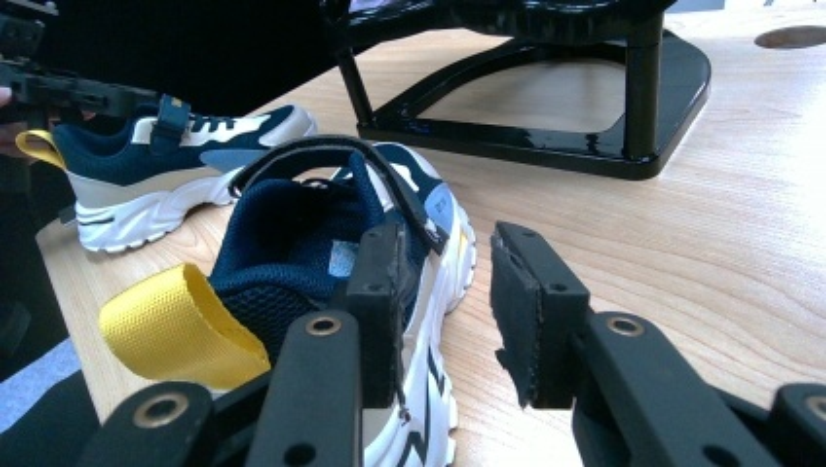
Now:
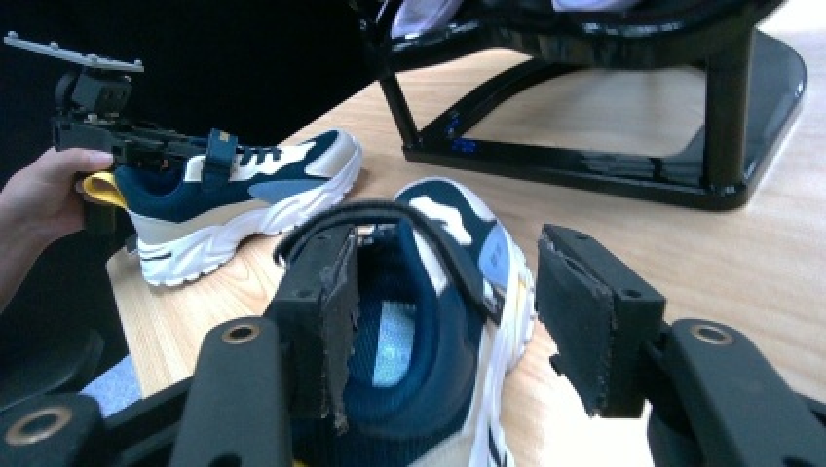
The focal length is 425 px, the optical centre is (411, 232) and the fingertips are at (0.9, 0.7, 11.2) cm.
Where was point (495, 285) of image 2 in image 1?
[439, 227]
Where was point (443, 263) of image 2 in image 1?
[391, 191]
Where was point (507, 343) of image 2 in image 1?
[448, 283]
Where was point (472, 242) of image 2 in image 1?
[419, 190]
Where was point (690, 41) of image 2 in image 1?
[615, 17]
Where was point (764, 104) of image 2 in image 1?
[675, 93]
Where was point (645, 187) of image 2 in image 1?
[576, 158]
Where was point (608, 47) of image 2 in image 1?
[548, 23]
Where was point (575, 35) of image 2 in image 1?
[518, 10]
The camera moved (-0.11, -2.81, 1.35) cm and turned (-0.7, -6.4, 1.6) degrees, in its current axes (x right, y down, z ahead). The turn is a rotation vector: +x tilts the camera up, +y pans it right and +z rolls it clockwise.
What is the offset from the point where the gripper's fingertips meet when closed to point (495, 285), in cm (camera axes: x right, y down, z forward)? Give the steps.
Same point in image 1: (439, 227)
Lens distortion: small
With the camera's turn undone = (439, 227) rotated by (0.7, 6.4, -1.6) degrees = (487, 220)
Disparity in y = 220 - 285 = -65 px
Pixels from centre = 220 - 232 = -12 px
Depth = (focal length * move down - pixels from centre * move ahead) / disparity = (425 * (-2.81) - (-12) * 1.35) / (-65) = (-1194.25 - (-16.2)) / (-65) = -1178.05 / (-65) = 18.1 cm
Right of the camera = (x - centre x) * depth / focal length = (495 - 411) * 18.1 / 425 = 3.6 cm
Down from the camera = (y - centre y) * depth / focal length = (285 - 232) * 18.1 / 425 = 2.3 cm
From the fingertips = (right, down, depth) - fingertips = (3.6, 2.3, 18.1) - (0.9, 0.7, 11.2) = (2.7, 1.6, 6.9) cm
Between the fingers? no
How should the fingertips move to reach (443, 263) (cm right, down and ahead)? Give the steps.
Same point in image 1: (391, 191)
Lens distortion: small
With the camera's turn undone = (391, 191) rotated by (0.7, 6.4, -1.6) degrees = (437, 186)
Disparity in y = 186 - 263 = -77 px
Pixels from centre = 186 - 232 = -46 px
Depth = (focal length * move down - pixels from centre * move ahead) / disparity = (425 * (-2.81) - (-46) * 1.35) / (-77) = (-1194.25 - (-62.1)) / (-77) = -1132.15 / (-77) = 14.7 cm
Right of the camera = (x - centre x) * depth / focal length = (443 - 411) * 14.7 / 425 = 1.1 cm
Down from the camera = (y - centre y) * depth / focal length = (263 - 232) * 14.7 / 425 = 1.1 cm
From the fingertips = (right, down, depth) - fingertips = (1.1, 1.1, 14.7) - (0.9, 0.7, 11.2) = (0.2, 0.4, 3.5) cm
Between the fingers? no
